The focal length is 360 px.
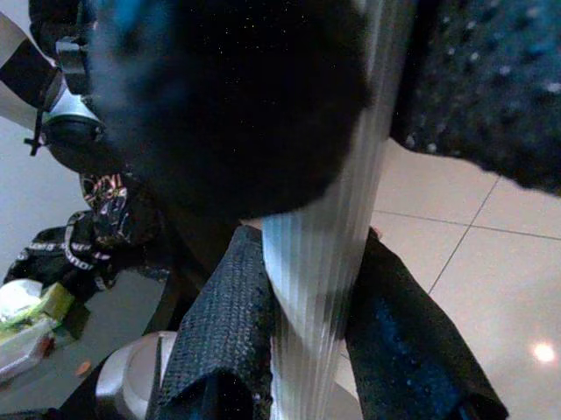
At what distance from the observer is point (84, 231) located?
0.934 meters

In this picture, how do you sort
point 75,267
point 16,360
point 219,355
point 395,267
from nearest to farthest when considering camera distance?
1. point 219,355
2. point 395,267
3. point 16,360
4. point 75,267

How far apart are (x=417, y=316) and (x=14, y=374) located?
969mm

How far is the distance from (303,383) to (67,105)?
0.276 metres

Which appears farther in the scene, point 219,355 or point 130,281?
point 130,281

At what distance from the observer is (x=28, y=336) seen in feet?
2.542

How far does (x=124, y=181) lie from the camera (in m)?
0.905

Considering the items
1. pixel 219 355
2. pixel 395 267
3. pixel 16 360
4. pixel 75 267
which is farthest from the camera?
pixel 75 267

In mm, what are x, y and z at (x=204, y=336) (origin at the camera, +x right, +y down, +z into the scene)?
(-12, 21, 58)

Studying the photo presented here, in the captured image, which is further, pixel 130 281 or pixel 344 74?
pixel 130 281

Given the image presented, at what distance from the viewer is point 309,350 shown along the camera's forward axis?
0.081 m

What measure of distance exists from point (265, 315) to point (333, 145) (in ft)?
0.109

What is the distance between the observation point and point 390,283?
0.237 feet

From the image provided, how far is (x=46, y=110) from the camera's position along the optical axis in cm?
28.0

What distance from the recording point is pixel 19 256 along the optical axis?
99.0cm

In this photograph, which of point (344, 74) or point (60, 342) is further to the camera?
point (60, 342)

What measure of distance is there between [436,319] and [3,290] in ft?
3.382

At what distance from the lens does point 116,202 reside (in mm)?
886

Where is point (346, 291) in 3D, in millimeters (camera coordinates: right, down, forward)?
(13, 17, 71)

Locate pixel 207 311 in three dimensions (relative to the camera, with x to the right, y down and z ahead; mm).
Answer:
(-13, 19, 62)

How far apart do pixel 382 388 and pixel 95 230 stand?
0.988 meters

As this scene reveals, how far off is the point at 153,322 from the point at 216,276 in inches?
27.66

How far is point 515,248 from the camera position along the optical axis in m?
0.905
